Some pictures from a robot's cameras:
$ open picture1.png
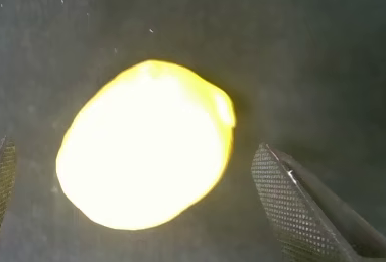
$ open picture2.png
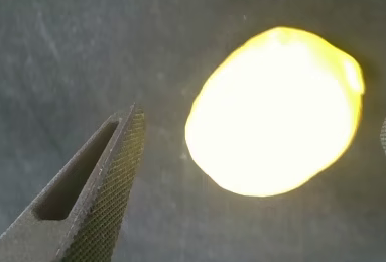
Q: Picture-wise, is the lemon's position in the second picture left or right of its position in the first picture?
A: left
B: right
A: B: right
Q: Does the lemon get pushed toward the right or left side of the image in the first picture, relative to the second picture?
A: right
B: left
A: B: left
